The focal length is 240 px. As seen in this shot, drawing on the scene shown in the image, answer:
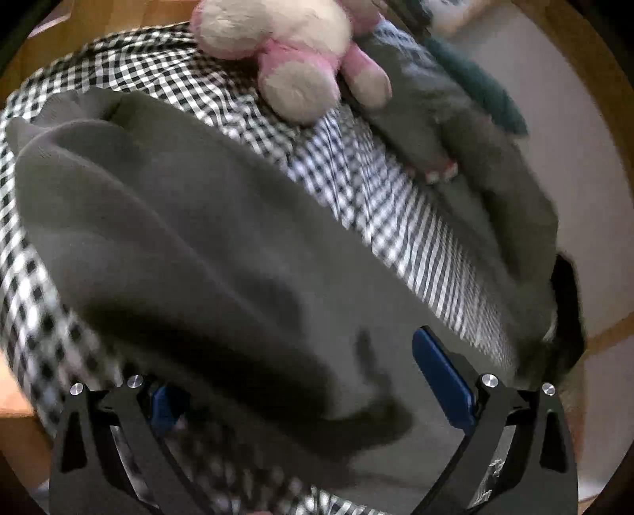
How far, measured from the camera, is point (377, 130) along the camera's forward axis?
30.4cm

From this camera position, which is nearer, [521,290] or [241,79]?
[241,79]

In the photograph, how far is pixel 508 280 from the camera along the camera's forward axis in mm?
344

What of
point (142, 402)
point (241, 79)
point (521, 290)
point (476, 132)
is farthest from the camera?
point (521, 290)

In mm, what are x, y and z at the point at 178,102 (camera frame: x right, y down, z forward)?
(-98, -116, 126)

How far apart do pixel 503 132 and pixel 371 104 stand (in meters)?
0.235

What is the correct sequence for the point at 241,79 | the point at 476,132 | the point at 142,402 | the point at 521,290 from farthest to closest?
the point at 521,290, the point at 476,132, the point at 241,79, the point at 142,402

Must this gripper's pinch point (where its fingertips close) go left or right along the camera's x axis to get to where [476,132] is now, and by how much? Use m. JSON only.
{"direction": "right", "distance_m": 0.245}

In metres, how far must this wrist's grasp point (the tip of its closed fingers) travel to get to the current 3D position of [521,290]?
0.467

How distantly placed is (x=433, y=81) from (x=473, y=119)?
89 mm

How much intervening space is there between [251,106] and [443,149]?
279 mm

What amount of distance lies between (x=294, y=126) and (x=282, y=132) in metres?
0.020

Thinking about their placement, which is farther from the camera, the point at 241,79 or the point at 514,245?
the point at 514,245

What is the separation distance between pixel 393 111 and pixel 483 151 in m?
0.144

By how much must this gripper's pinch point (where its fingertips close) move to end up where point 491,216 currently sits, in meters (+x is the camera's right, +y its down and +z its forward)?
(0.276, -0.108, 0.170)

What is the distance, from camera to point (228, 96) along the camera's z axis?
0.515 ft

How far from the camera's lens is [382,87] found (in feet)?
0.861

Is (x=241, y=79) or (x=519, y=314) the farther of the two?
(x=519, y=314)

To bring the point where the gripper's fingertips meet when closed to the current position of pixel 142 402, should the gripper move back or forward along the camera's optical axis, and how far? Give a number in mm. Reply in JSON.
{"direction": "back", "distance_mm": 74}

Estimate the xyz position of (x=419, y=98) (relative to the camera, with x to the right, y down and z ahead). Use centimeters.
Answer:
(15.9, -25.1, 28.2)

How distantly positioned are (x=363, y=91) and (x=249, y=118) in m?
0.195

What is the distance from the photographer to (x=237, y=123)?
0.152 m

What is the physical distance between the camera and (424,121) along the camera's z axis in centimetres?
29.1

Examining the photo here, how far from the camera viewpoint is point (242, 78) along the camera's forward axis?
0.579ft

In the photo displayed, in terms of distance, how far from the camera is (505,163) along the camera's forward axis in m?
0.259

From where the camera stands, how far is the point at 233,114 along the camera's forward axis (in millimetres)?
153

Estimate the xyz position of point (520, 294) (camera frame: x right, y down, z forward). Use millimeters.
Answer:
(412, 64, 353)
